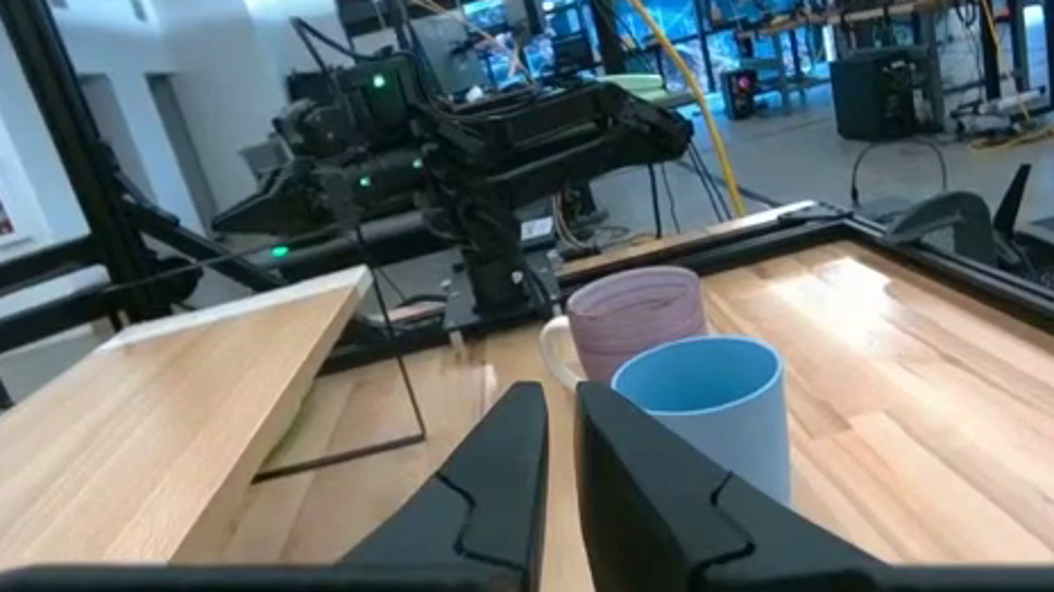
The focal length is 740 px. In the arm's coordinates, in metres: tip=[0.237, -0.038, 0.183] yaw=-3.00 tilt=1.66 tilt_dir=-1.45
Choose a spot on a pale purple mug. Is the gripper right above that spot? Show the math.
Pale purple mug: at (633, 311)
Going straight down, the gripper lands: below the picture
Gap right in the picture ~ 0.044 m
Gap up in the picture ~ 0.318 m
Picture right, in the arm's axes = (cos(yaw), sin(yaw)) = (cos(-3.00), sin(-3.00)) = (-0.990, -0.141)
Picture up, in the arm's axes = (-sin(yaw), cos(yaw)) = (0.141, -0.990)
Move = gap right * picture right + gap up * picture up = 0.044 * (-0.990, -0.141) + 0.318 * (0.141, -0.990) = (0.001, -0.321) m
Target = tip + move = (0.237, -0.038) + (0.001, -0.321) = (0.238, -0.359) m
Length of the move = sqrt(0.001**2 + (-0.321)**2) = 0.321 m
Lined up (within 0.02 m)? 0.321 >= 0.02, so no
